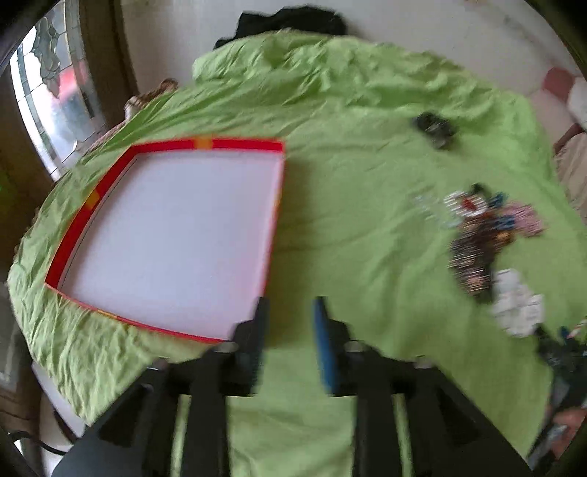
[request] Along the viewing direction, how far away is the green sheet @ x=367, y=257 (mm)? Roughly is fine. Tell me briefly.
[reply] The depth is 210 mm.
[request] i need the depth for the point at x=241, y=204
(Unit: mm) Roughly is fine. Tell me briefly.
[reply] That's 246 mm.
